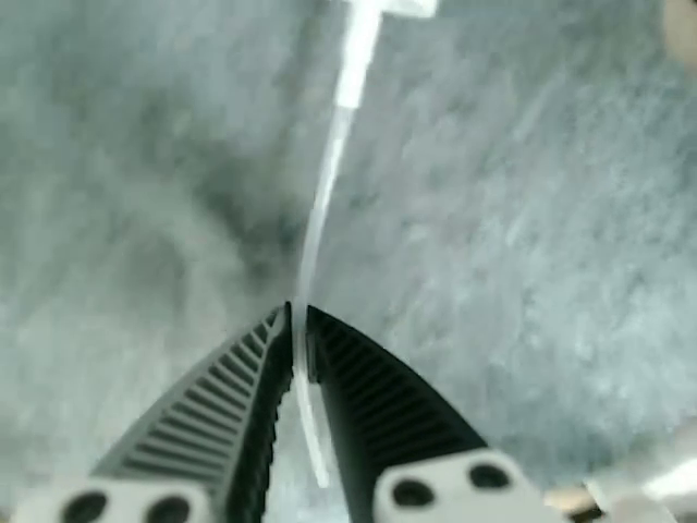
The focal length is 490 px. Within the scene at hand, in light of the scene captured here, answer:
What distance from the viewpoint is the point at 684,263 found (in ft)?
0.48

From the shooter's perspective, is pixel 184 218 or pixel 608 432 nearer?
pixel 184 218

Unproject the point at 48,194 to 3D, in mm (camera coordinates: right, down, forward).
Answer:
(-71, -17, 117)

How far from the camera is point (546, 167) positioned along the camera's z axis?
0.410ft

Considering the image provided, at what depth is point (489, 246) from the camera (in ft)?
0.45

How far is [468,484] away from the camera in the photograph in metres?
0.07

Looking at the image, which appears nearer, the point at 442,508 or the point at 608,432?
the point at 442,508

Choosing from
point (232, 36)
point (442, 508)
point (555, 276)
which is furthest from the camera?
point (555, 276)

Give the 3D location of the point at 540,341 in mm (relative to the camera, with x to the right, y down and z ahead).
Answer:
(62, 24, 158)

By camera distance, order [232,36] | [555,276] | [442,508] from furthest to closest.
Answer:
[555,276], [232,36], [442,508]

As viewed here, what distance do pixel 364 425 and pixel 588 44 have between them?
9.6 centimetres

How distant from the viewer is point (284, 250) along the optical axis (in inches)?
5.17

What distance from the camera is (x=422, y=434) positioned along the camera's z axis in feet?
0.29

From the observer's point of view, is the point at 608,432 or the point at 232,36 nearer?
the point at 232,36

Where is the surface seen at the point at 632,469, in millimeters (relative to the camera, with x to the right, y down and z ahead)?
(110, 78, 190)

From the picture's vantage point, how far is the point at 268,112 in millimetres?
111

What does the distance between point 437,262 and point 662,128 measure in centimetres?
6.4

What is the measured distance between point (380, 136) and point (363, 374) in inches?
2.18

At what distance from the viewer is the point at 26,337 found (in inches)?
5.50

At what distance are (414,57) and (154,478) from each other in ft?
0.32

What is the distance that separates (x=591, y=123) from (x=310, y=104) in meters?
0.07

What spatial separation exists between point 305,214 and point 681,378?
14.7cm

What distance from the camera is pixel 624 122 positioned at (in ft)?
0.40
